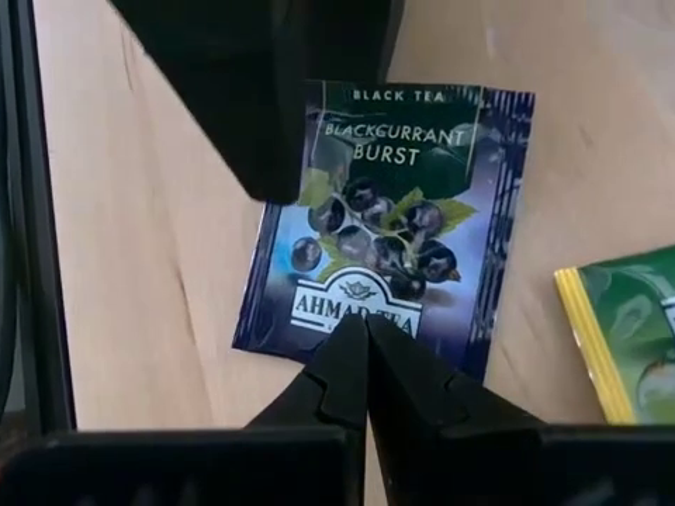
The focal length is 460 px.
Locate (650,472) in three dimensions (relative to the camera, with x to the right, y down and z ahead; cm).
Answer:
(2.4, 1.7, 3.6)

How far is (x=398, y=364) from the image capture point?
7.9 centimetres

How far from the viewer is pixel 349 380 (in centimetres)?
7.1

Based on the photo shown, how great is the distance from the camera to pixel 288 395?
0.066 meters

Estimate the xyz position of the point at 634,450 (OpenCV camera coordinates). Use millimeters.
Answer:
(23, 15, 35)

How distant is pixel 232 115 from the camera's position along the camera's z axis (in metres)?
0.097

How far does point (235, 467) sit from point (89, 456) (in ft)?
0.036

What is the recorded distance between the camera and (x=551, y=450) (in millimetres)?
35

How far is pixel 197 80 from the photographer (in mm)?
89

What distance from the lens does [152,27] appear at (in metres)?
0.079

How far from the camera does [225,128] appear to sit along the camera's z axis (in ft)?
0.323

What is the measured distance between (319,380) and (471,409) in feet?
0.075

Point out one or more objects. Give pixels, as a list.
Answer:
- brand label (355, 305)
